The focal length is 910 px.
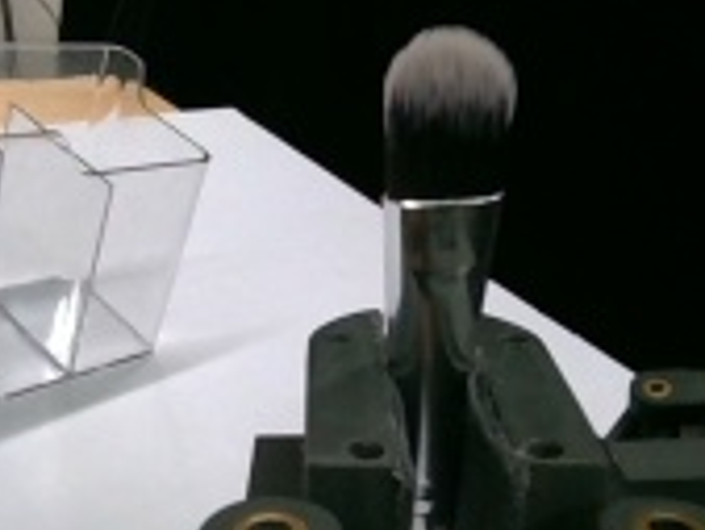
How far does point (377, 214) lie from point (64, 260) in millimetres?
278

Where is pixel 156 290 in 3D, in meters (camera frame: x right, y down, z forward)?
(-0.072, 0.010, 0.330)

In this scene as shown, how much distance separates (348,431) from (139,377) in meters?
0.265

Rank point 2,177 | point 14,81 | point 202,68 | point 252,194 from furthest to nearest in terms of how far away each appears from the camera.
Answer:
point 202,68
point 252,194
point 14,81
point 2,177

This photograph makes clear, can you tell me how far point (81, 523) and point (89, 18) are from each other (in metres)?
1.324

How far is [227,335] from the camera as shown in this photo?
37.8 centimetres

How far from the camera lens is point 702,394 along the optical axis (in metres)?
0.172

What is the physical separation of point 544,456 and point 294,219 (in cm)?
42.4

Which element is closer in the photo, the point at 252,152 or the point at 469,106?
the point at 469,106

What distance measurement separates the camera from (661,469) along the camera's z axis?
15.6 cm

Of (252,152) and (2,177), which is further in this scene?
(252,152)

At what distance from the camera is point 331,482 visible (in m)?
0.078

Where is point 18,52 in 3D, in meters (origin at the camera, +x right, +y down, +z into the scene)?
(-0.111, -0.070, 0.303)

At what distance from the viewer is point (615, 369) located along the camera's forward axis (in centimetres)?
47.4

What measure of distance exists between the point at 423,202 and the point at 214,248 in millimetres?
362

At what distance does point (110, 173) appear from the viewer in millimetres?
279

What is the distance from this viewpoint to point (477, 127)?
8.3 centimetres

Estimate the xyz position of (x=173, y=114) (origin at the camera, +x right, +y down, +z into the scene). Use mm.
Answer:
(-114, -94, 577)

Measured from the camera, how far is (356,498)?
0.077m

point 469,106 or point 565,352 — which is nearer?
point 469,106

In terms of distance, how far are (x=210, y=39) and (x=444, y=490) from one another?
132.4 centimetres

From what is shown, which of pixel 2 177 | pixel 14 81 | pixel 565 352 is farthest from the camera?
pixel 565 352

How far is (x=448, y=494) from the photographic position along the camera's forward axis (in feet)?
0.306
